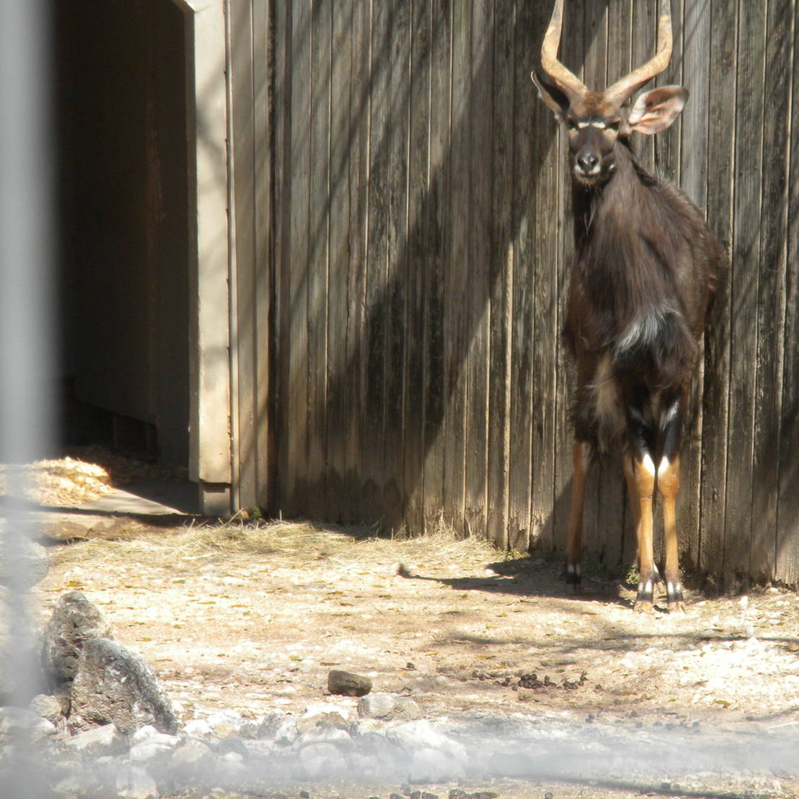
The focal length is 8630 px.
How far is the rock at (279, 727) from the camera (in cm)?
1765.0
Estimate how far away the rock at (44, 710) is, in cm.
1875.0
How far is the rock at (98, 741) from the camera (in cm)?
1735.0
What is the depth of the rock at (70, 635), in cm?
1905.0
